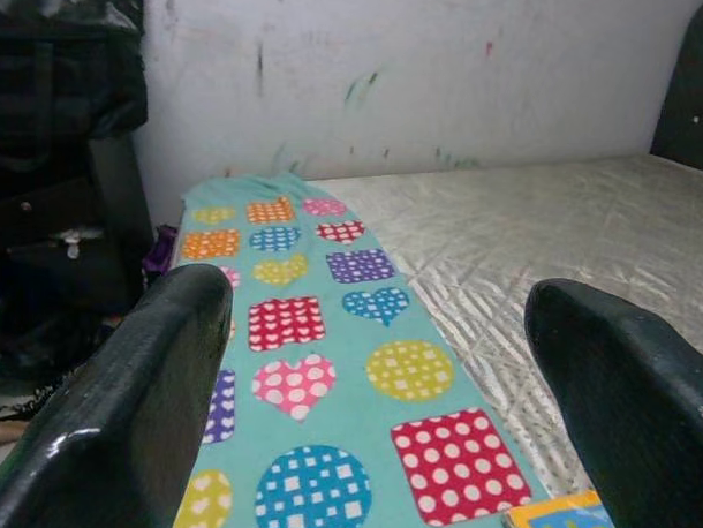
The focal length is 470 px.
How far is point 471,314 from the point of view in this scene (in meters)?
0.784

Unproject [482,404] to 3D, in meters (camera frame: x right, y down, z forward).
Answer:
(0.169, 0.180, 0.602)

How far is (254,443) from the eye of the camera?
546 mm

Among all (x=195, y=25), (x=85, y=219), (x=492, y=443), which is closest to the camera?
(x=492, y=443)

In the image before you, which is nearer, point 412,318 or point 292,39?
point 412,318

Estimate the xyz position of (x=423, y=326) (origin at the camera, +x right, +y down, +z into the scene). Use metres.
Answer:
(0.116, 0.101, 0.752)

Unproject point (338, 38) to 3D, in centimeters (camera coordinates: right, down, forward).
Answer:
(-3.6, -62.9, 130.2)

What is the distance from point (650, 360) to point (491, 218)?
3.768ft

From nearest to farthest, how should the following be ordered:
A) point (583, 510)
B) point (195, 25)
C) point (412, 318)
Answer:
point (583, 510) → point (412, 318) → point (195, 25)

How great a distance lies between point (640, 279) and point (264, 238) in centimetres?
75.8

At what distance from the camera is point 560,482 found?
505mm

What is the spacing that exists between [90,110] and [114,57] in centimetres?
12.0

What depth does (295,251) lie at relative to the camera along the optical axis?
0.978m

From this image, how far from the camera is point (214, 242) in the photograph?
100.6 centimetres

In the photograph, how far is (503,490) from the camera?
49.2 centimetres

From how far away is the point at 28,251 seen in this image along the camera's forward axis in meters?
1.016

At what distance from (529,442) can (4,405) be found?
1.114 m

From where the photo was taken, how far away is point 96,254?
3.518 feet

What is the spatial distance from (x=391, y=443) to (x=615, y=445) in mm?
509

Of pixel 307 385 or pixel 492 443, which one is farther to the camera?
pixel 307 385

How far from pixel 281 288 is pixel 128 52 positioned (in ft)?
2.021

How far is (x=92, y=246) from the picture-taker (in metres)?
1.061

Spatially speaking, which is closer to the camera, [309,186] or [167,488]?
[167,488]
